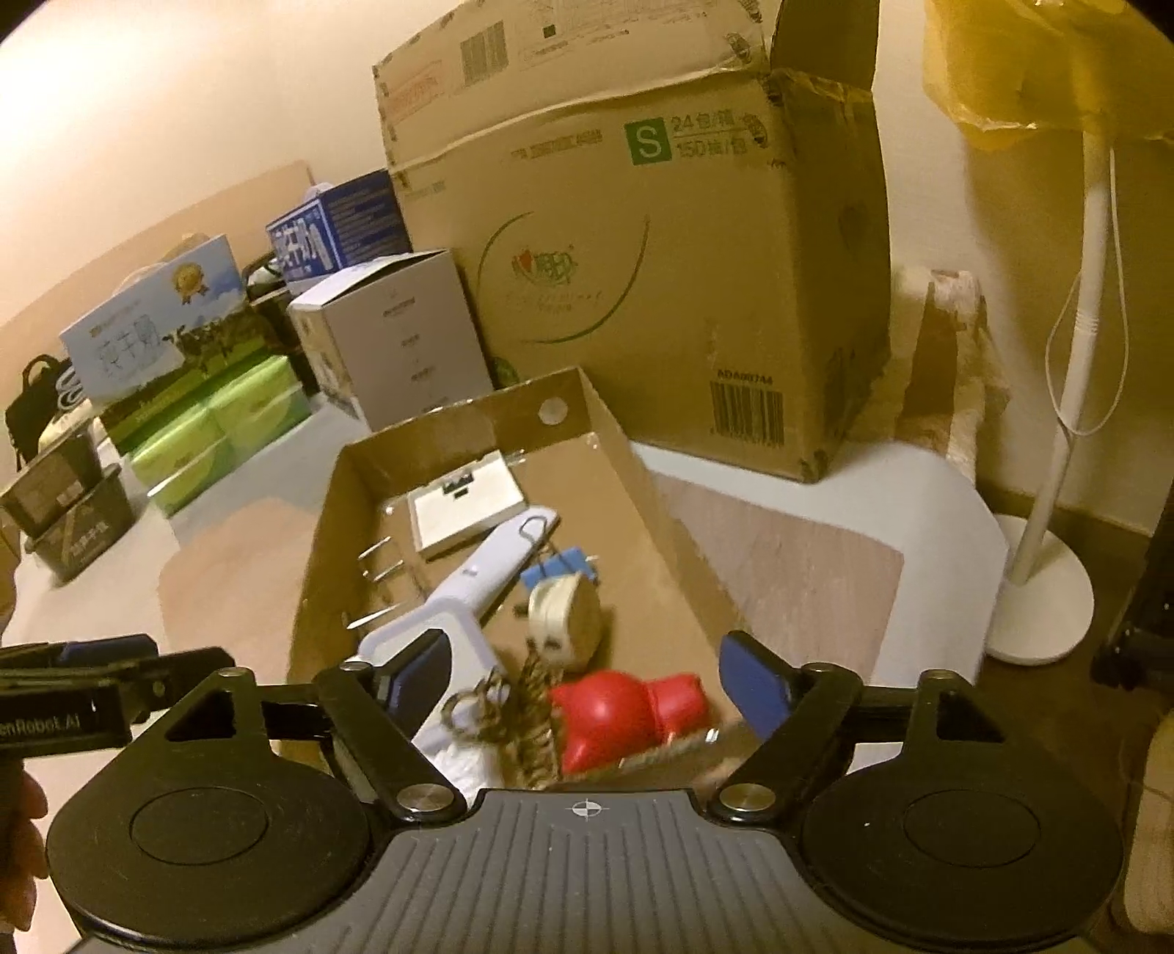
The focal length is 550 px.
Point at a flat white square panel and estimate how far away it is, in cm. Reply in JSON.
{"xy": [466, 507], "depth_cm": 42.0}
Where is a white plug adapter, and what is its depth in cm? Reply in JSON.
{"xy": [563, 615], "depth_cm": 26.2}
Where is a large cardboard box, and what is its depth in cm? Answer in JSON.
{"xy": [637, 272], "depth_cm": 34.8}
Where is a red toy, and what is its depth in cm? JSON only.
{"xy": [608, 716], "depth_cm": 22.2}
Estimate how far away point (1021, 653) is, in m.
0.627
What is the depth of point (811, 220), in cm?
27.5
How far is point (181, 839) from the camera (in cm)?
3.9
